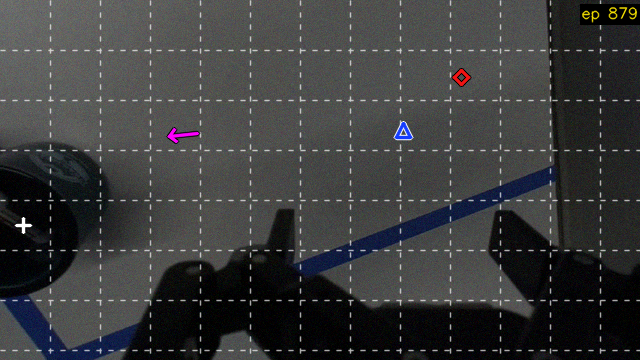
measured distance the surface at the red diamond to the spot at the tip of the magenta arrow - 31.2 centimetres
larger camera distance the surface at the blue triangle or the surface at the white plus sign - The surface at the blue triangle
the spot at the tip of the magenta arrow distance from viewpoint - 35.5 centimetres
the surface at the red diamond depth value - 40.3 centimetres
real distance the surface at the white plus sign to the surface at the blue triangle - 36.0 centimetres
